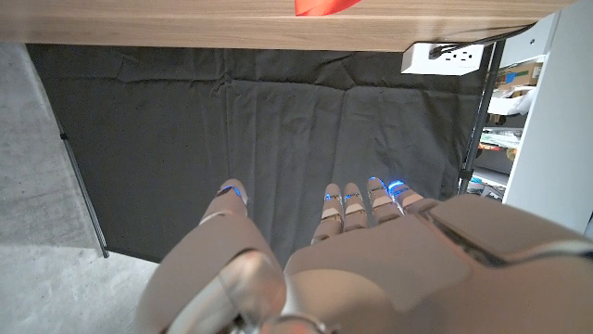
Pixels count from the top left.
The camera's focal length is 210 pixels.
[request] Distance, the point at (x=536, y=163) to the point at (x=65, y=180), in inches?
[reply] about 92.5in
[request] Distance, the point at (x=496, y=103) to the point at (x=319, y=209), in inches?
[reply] about 53.5in
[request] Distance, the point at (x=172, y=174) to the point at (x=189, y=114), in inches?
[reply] about 9.9in
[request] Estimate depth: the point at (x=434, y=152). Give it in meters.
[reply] about 0.633m
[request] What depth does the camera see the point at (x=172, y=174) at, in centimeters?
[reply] about 84.0cm
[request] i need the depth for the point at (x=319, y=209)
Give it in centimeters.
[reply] about 76.0cm
